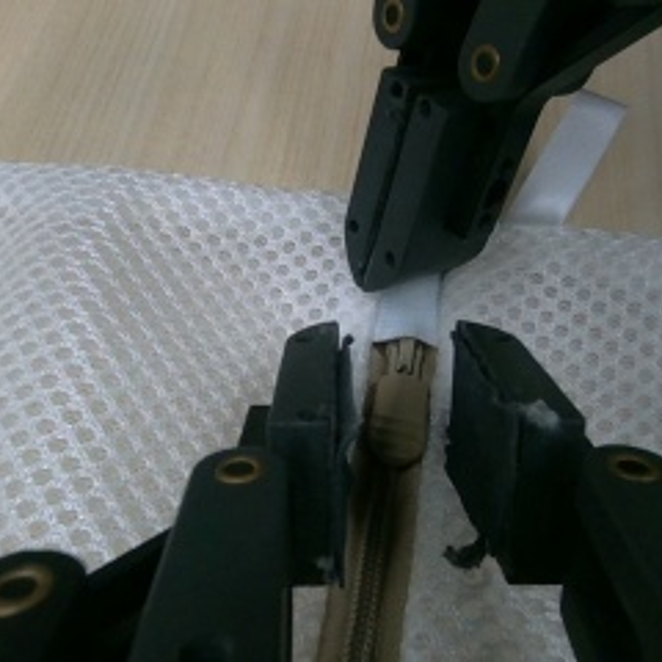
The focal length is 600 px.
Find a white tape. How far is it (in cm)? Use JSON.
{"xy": [406, 304], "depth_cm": 11.7}
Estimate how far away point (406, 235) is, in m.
0.104
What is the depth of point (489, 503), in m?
0.075
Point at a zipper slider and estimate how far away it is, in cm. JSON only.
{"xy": [398, 406], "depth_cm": 10.1}
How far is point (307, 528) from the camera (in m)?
0.069
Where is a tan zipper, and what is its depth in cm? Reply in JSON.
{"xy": [373, 550], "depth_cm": 10.5}
